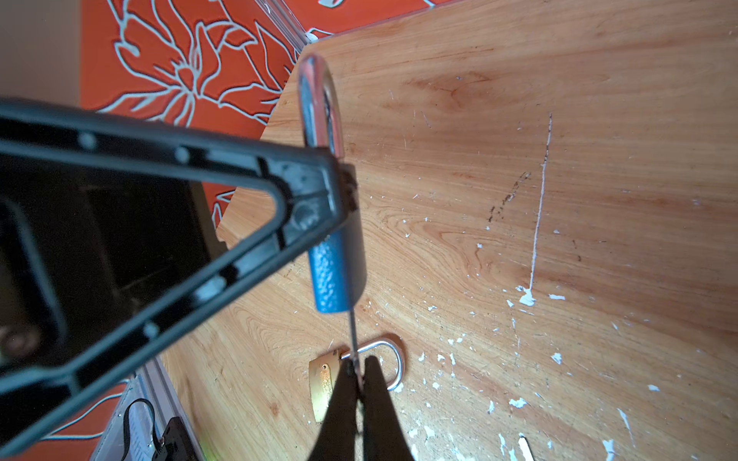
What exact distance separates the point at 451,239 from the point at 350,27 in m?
0.51

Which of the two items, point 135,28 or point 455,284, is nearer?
point 455,284

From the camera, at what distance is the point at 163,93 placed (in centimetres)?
48.8

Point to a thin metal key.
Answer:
[352, 331]

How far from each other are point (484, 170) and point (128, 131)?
29.3cm

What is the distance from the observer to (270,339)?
36.7 cm

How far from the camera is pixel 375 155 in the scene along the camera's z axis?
37.5 cm

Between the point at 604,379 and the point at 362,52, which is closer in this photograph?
the point at 604,379

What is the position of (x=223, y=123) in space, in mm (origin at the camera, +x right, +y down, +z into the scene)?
(-304, -206, 573)

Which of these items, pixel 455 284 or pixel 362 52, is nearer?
pixel 455 284

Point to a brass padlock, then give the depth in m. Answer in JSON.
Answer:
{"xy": [323, 383], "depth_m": 0.280}

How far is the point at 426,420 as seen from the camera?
0.758 feet

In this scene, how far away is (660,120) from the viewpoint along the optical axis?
8.34 inches

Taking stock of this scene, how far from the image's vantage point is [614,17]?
0.849ft

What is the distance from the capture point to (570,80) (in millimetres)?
261

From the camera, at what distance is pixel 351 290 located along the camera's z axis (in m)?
0.07

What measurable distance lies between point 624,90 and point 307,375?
0.42 m

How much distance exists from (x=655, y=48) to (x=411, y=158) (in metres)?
0.23

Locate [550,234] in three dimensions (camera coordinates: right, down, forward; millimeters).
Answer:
(167, 9, 227)
